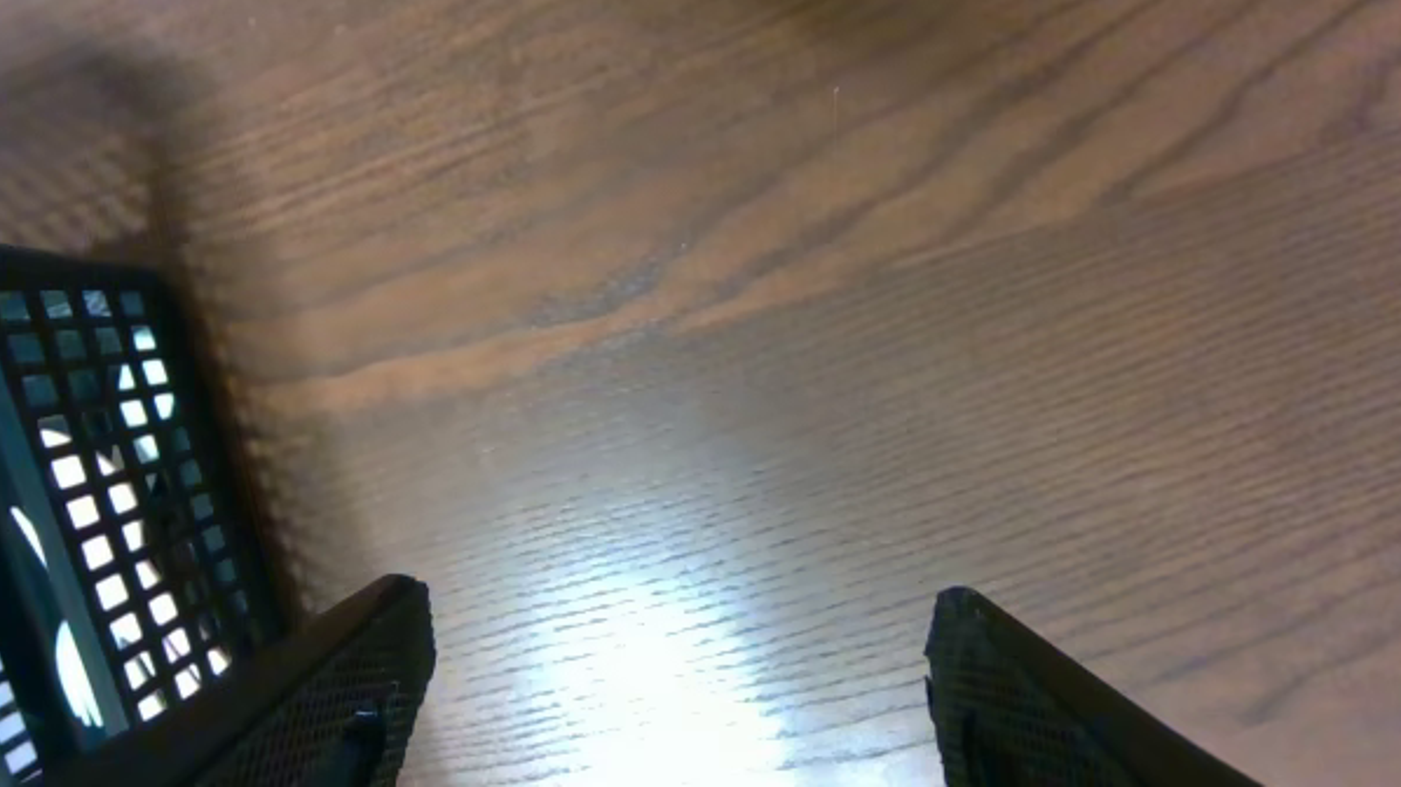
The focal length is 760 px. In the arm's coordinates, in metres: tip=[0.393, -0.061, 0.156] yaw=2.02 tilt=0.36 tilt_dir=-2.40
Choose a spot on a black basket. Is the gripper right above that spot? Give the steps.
Black basket: pixel (101, 586)
Going straight down, the gripper lands at: (730, 422)
Error right in the picture ≈ -0.177 m
Error up in the picture ≈ -0.041 m
Picture right, in the arm's axes = (cos(yaw), sin(yaw)) = (cos(2.02), sin(2.02)) = (-0.434, 0.901)
Picture up, in the arm's axes = (-sin(yaw), cos(yaw)) = (-0.901, -0.434)
Move = error right * picture right + error up * picture up = -0.177 * (-0.434, 0.901) + (-0.041) * (-0.901, -0.434) = (0.114, -0.142) m
New position = tip + move = (0.393, -0.061) + (0.114, -0.142) = (0.507, -0.203) m
Distance to move = sqrt(0.114^2 + (-0.142)^2) = 0.182 m
Lined up (within 0.02 m)? 0.182 >= 0.02, so no
